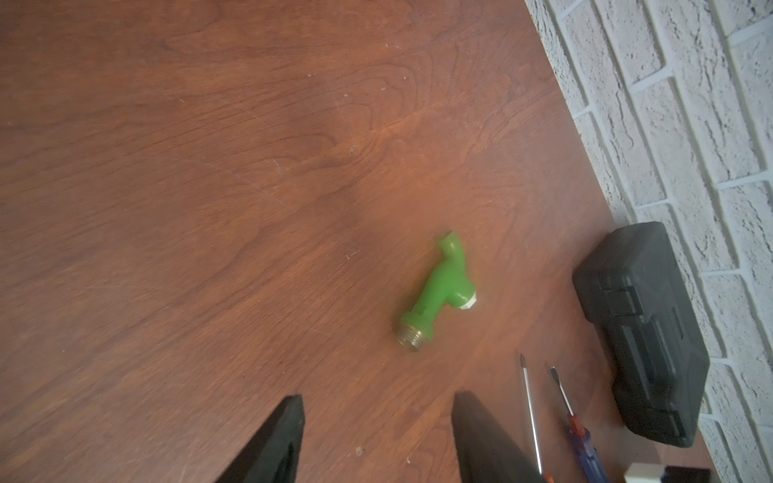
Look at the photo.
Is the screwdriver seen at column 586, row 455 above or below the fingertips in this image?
Below
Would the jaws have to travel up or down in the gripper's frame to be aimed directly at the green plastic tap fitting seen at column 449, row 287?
Down
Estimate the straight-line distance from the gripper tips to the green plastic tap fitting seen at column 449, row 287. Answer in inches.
~5.7 inches
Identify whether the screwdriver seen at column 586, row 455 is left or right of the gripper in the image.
Right
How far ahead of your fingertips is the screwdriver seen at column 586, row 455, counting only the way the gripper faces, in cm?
~11.1 centimetres
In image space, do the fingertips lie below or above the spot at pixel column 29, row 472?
Above
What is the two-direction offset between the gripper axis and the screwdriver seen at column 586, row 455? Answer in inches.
Right 9.2 inches, down 9.8 inches
